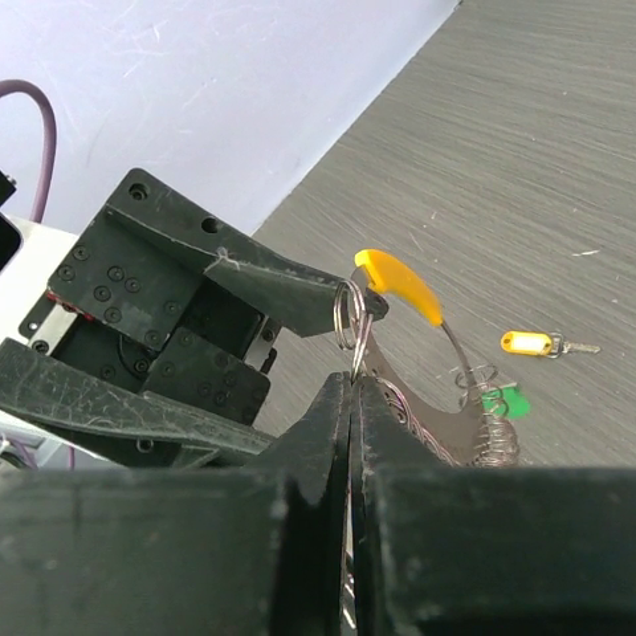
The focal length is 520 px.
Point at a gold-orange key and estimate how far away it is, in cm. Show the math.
Location: (528, 345)
Opposite edges: (501, 341), (598, 349)
Apparent size = sqrt((598 - 501)**2 + (349 - 341)**2) = 97 px
Actual size ~ 8.8 cm
Depth = focal length * actual size / apparent size = 520 * 8.8 / 97 = 47.2 cm
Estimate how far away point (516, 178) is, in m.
0.60
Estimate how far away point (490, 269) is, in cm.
55.7
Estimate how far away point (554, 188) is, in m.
0.56
